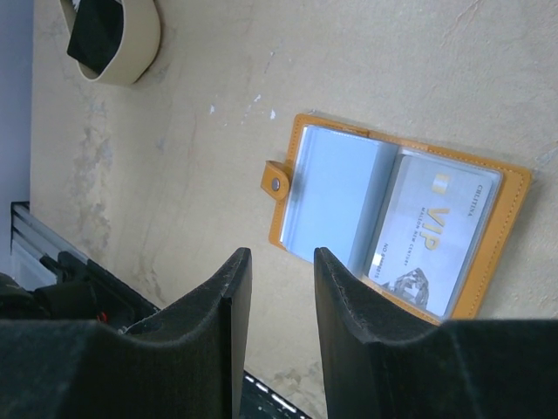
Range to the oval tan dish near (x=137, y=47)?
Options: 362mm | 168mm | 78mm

362mm

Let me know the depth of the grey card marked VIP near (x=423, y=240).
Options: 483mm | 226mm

226mm

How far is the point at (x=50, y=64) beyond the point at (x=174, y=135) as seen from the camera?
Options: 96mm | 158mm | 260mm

158mm

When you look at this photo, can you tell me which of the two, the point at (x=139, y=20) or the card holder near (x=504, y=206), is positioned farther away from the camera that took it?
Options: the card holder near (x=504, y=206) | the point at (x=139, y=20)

the point at (x=139, y=20)

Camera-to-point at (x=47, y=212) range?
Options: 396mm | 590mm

590mm

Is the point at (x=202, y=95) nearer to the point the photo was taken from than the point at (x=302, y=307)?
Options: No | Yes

No

